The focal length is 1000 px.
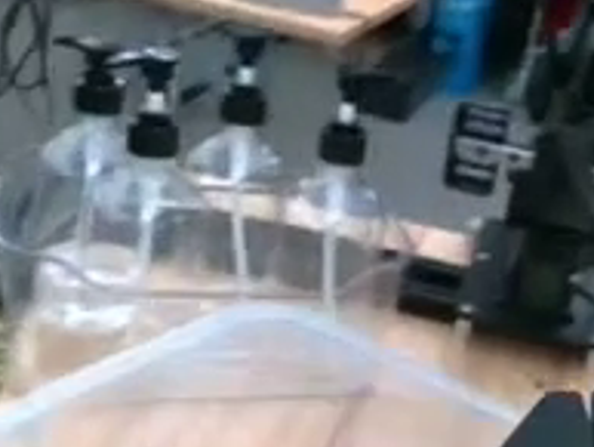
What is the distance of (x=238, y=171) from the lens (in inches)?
26.69

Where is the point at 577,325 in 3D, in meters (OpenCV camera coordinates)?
(0.222, 0.081, 0.769)

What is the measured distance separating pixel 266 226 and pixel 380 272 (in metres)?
0.080

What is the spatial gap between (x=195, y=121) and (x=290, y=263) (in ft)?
0.380

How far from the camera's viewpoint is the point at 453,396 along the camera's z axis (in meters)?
0.419

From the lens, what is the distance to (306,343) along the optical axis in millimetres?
467

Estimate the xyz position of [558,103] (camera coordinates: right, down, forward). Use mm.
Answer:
(159, -74, 595)

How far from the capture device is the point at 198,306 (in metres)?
0.641

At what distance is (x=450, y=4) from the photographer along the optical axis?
418.2 centimetres

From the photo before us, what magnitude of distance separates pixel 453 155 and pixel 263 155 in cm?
14.8

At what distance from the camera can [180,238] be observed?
64.0 centimetres

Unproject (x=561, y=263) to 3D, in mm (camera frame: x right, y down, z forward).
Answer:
(206, 31, 756)

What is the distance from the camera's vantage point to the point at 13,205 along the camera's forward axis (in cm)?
69.7

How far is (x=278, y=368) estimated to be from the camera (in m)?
0.476

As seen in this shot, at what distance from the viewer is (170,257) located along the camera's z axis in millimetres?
640

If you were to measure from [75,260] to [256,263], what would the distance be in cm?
10.8
